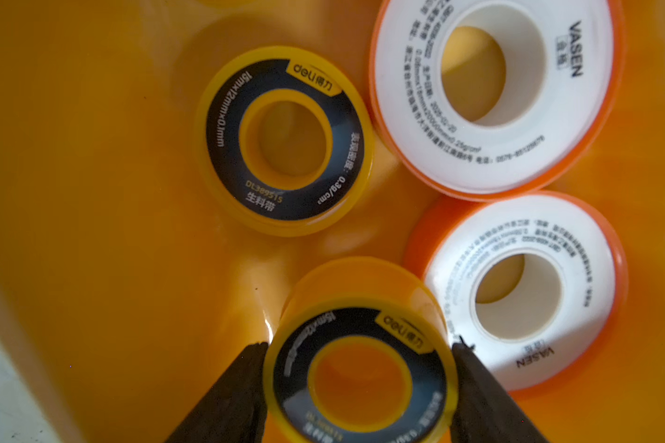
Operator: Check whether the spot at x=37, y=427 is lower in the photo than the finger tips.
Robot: Yes.
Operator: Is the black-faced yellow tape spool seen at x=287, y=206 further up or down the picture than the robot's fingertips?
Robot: Up.
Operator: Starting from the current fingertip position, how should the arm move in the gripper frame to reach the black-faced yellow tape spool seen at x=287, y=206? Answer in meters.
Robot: Left 0.019 m / up 0.040 m / forward 0.021 m.
